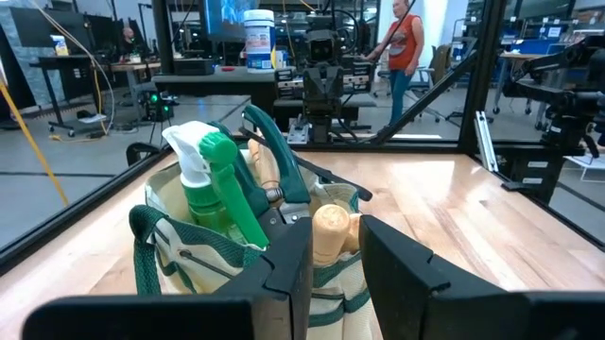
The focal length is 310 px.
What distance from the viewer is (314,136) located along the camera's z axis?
0.761 meters

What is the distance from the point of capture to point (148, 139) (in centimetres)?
374.1

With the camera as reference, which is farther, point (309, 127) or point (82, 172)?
point (82, 172)

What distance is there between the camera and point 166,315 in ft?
0.117

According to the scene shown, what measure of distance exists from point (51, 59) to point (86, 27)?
606 millimetres

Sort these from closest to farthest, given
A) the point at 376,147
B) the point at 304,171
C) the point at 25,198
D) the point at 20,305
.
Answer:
the point at 304,171, the point at 20,305, the point at 376,147, the point at 25,198

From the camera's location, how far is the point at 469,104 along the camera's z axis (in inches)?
28.02

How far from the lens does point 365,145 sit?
0.749m

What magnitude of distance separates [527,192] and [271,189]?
1.735 feet

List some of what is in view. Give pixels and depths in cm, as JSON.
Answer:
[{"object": "spray bottle", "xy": [224, 189], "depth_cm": 17.5}]

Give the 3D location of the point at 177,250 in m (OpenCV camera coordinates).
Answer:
(-0.080, 0.049, 0.191)

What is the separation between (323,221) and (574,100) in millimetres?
859

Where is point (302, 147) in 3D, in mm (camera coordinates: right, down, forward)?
(-7, -62, 753)

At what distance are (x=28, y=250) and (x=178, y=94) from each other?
2.661 ft

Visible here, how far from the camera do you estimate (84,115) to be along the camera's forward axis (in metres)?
4.154

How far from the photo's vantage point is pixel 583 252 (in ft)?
1.259

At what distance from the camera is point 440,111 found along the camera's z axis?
4.767 metres
